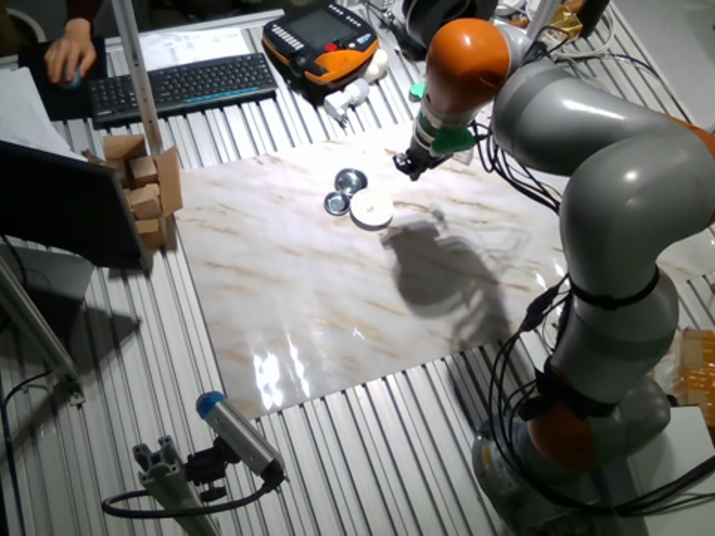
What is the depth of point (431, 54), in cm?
106.0
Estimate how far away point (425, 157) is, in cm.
128.5
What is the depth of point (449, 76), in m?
1.036
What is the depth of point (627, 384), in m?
0.904
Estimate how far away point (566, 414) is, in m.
0.941
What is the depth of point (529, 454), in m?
1.007
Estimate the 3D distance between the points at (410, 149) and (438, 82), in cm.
25.0
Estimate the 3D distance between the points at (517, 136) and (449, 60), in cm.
19.0
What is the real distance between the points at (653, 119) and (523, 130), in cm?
15.8
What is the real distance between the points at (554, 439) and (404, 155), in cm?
61.5
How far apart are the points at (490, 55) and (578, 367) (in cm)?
47.3
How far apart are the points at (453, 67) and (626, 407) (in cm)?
55.8
